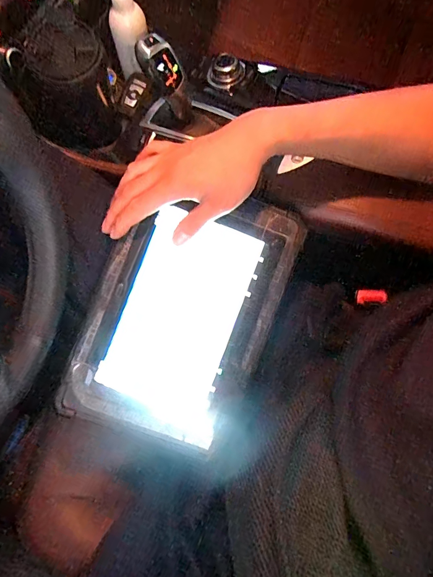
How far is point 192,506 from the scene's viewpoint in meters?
0.426

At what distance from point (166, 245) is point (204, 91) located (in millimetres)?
285

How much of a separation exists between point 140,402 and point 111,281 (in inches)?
5.68

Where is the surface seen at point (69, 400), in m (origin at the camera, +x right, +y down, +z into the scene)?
(-0.165, 0.126, 0.422)

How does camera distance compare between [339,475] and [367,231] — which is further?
[367,231]

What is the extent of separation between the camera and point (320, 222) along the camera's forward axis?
496mm

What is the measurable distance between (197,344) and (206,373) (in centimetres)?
3.6

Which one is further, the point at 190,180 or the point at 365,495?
the point at 190,180

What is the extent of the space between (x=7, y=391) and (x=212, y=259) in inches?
9.91

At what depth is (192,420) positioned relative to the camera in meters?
0.439

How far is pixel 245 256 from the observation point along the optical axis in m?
0.449

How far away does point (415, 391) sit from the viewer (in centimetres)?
29.7

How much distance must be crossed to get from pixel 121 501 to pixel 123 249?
14.26 inches

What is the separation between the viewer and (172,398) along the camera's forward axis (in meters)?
0.441

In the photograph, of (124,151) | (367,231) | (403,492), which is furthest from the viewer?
(124,151)

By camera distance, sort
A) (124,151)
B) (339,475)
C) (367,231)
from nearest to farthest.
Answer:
(339,475) → (367,231) → (124,151)

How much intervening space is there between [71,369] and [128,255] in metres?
0.144

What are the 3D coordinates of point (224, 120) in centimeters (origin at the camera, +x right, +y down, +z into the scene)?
(1.3, -25.2, 56.3)

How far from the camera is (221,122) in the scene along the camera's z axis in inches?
22.23

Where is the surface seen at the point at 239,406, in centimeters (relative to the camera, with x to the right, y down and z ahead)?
(2.6, 13.4, 42.3)

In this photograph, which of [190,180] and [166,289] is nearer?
[190,180]

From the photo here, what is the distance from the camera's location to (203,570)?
1.277ft

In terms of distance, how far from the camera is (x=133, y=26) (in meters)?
0.534
